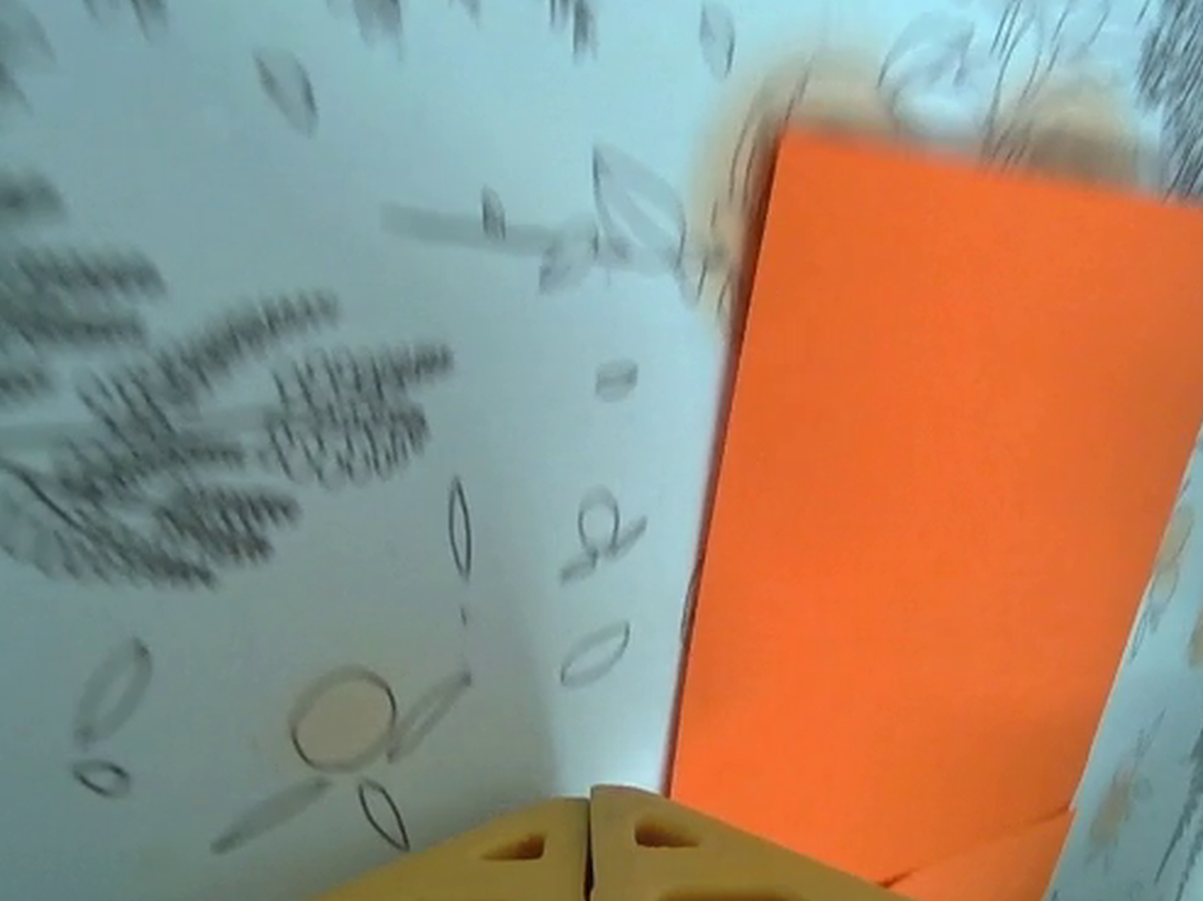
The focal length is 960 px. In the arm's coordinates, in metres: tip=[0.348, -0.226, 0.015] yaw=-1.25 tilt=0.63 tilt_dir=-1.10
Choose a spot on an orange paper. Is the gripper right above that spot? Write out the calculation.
Orange paper: pixel (979, 360)
Where the gripper would land: (556, 807)
Error right in the image ~ 0.062 m
Error up in the image ~ 0.037 m
Image right, in the arm's axes = (cos(yaw), sin(yaw)) = (cos(-1.25), sin(-1.25)) = (0.315, -0.949)
Image up, in the arm's axes = (-sin(yaw), cos(yaw)) = (0.949, 0.315)
Move = error right * image right + error up * image up = 0.062 * (0.315, -0.949) + 0.037 * (0.949, 0.315) = (0.055, -0.047) m
Target = tip + move = (0.348, -0.226) + (0.055, -0.047) = (0.403, -0.273) m
Length of the move = sqrt(0.055**2 + (-0.047)**2) = 0.072 m
Lined up (within 0.02 m)? 0.072 >= 0.02, so no
